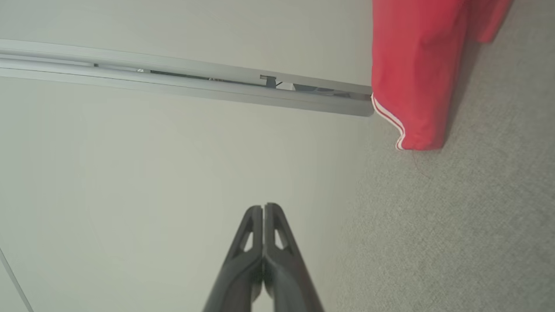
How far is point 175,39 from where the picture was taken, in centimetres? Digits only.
60
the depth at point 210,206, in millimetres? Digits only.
762
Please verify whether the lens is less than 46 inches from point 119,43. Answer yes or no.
Yes.
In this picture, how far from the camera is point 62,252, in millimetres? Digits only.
791
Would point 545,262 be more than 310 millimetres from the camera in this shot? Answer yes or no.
No.
